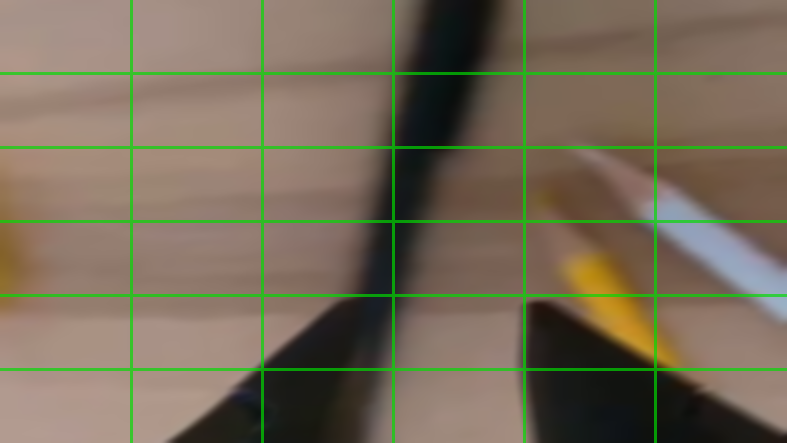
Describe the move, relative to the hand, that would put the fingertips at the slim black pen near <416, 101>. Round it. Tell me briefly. Shift 0.00 m to the left, 0.03 m up and 0.03 m forward.
